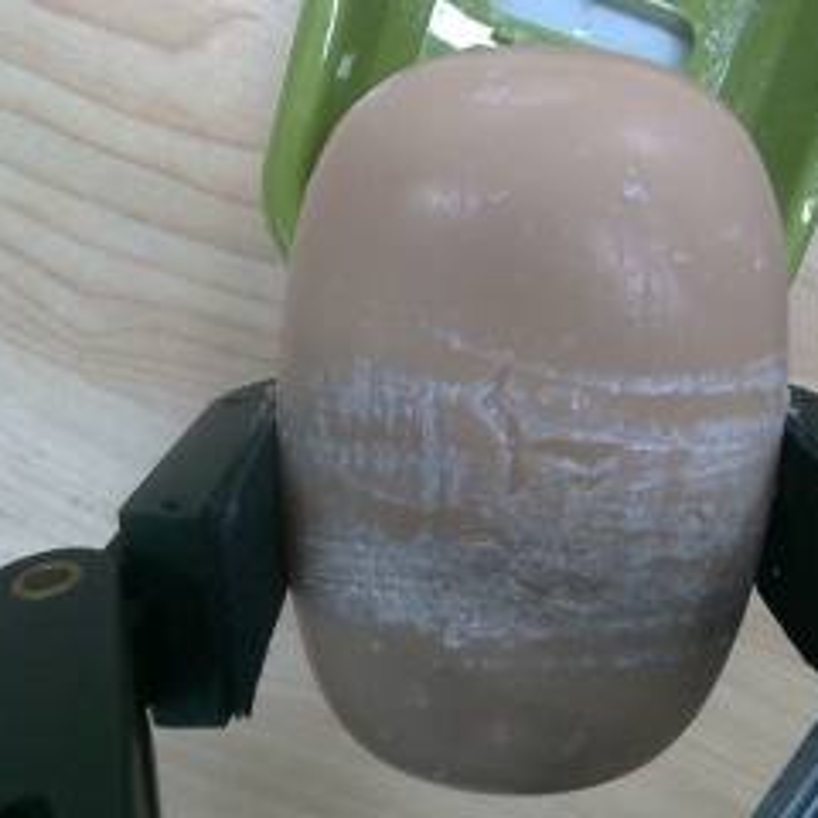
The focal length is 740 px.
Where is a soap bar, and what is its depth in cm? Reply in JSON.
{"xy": [529, 352], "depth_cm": 6.7}
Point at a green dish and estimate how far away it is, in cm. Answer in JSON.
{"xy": [782, 56], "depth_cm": 14.5}
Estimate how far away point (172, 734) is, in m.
0.19
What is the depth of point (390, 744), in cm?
8.1
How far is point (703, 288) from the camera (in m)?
0.07
